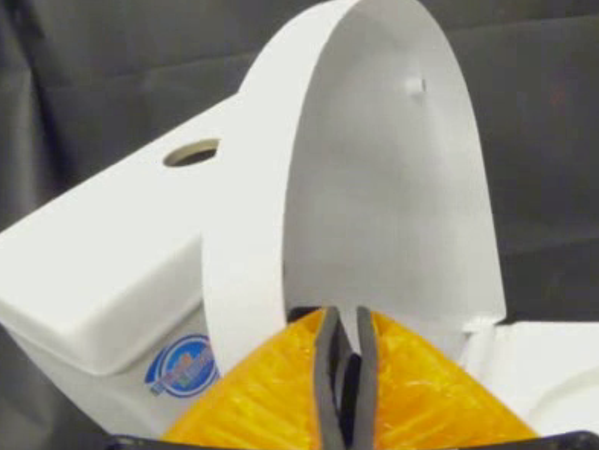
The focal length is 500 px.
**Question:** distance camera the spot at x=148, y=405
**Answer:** 8.5 inches

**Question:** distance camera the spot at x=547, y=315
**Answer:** 29.3 inches

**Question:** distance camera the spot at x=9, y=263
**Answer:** 9.4 inches

